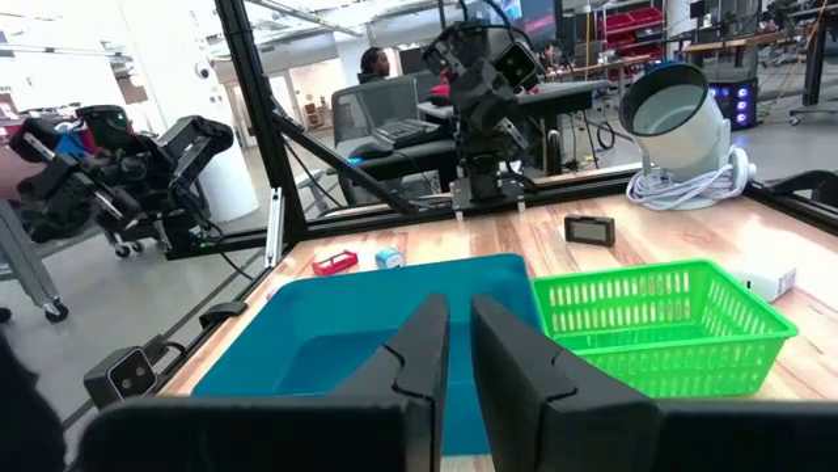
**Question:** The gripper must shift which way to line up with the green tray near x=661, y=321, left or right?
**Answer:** Going by the photo, right.

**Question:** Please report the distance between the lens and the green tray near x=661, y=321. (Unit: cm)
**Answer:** Maybe 37.5 centimeters.

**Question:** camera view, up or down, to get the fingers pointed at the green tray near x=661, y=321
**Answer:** It's down.

